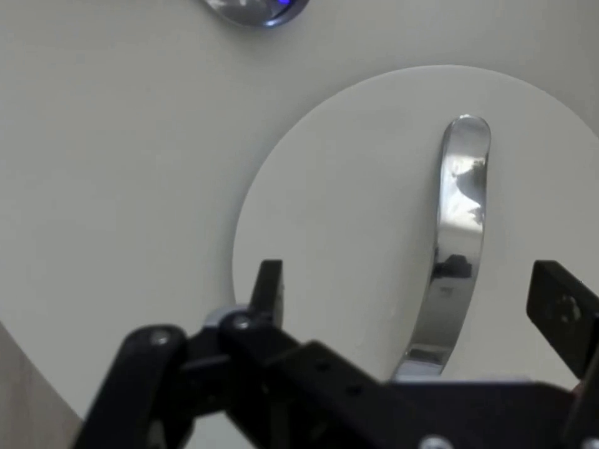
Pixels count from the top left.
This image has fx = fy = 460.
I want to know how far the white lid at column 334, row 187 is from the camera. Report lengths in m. About 0.229 m.
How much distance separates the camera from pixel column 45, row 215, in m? Close to 0.242 m.
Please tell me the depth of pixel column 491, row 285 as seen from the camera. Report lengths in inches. Roughly 9.3 in.
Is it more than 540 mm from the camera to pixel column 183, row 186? nope
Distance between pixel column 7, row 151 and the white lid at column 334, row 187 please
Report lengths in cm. Close to 16.3 cm.
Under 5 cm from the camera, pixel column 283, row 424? nope
